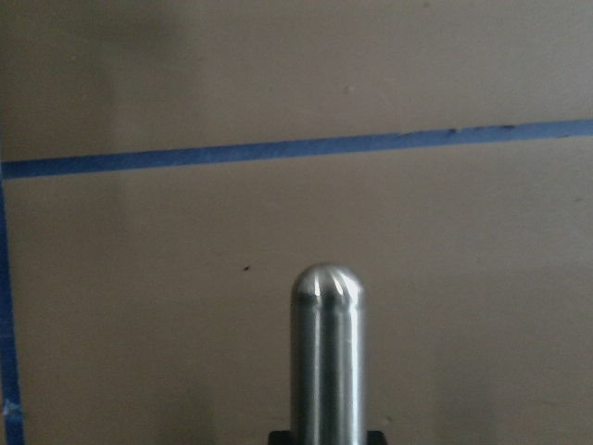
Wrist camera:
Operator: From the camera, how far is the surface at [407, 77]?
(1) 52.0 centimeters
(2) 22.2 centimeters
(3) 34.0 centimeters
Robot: (2)
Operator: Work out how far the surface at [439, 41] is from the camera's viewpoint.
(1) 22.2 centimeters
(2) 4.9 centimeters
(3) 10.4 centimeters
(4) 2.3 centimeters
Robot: (1)
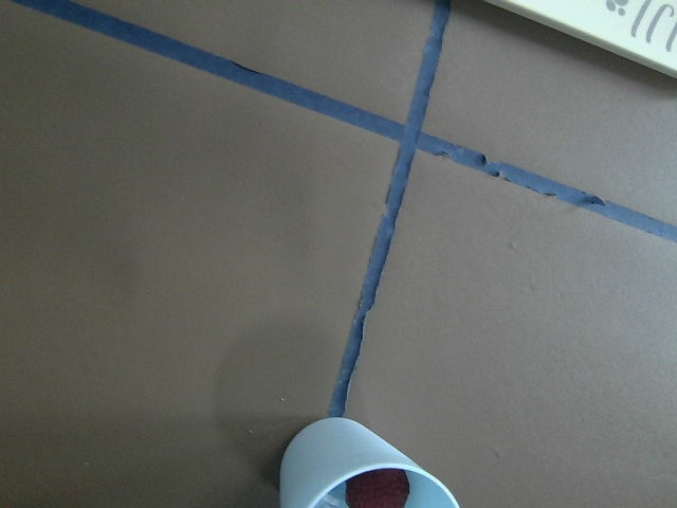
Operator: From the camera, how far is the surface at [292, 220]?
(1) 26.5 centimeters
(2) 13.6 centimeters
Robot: (1)
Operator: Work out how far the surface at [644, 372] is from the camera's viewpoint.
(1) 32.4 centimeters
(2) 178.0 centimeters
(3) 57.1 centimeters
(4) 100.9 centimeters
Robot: (1)
